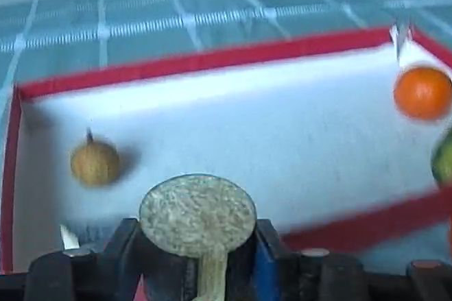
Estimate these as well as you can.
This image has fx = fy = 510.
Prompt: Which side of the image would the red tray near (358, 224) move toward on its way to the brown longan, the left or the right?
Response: left

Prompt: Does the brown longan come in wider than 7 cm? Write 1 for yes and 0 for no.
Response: 0

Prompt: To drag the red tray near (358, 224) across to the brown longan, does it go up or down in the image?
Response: up

